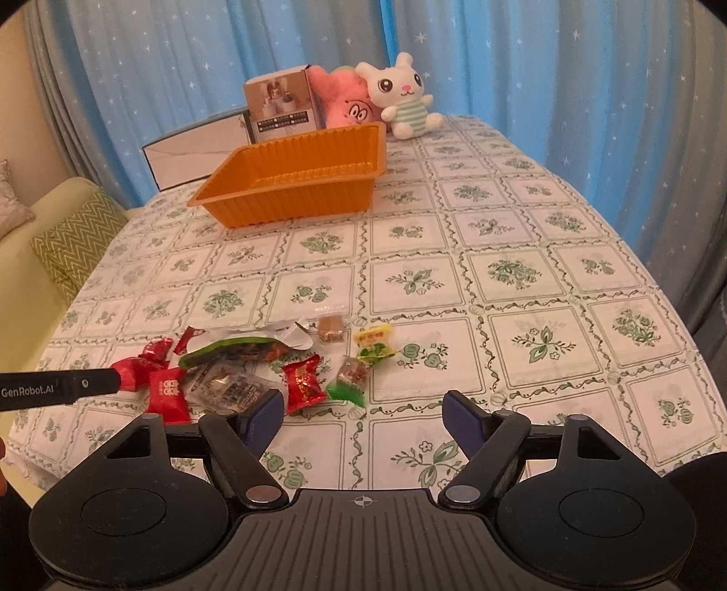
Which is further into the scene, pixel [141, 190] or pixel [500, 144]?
It's pixel [141, 190].
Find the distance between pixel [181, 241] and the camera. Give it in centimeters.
Its depth is about 47.6 centimeters.
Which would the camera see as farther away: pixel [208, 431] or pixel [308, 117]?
Pixel [308, 117] is deeper.
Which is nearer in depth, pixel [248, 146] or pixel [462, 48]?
Closer: pixel [248, 146]
